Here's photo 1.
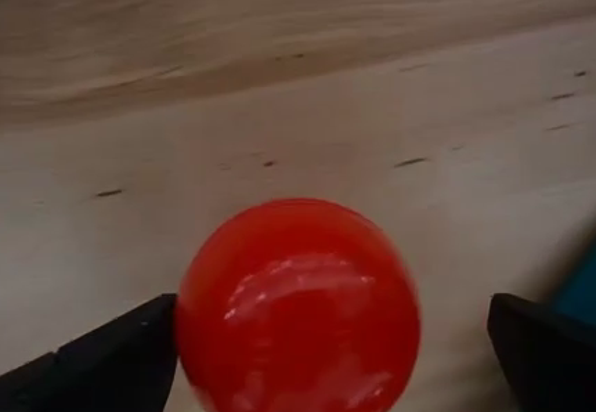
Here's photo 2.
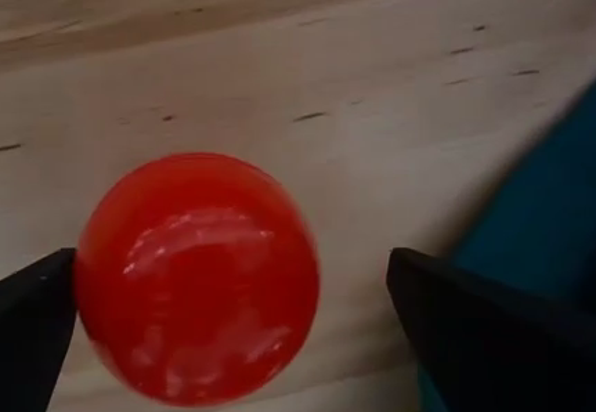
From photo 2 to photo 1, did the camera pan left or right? Left.
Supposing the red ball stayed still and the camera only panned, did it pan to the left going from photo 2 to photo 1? Yes.
